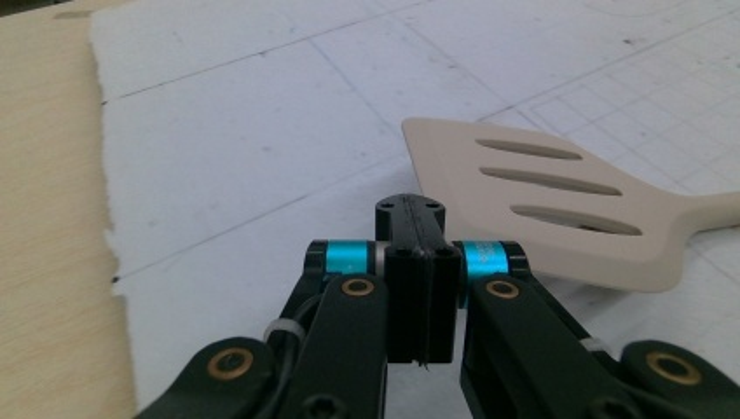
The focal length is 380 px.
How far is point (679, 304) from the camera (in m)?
0.13
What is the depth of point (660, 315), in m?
0.13
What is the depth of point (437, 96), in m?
0.21
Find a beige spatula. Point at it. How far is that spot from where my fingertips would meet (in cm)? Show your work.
Where the fingertips would meet: at (402, 234), depth ≈ 11.4 cm
Beige spatula: at (526, 189), depth ≈ 14.5 cm
Forward = object depth - fingertip depth = 14.5 - 11.4 = 3.1 cm
Right of the fingertips ≈ 5.0 cm
Down from the fingertips ≈ -1.5 cm
Straight-line distance = sqrt(forward^2 + right^2 + down^2) = sqrt(3.1^2 + 5.0^2 + (-1.5)^2) = 6.1 cm
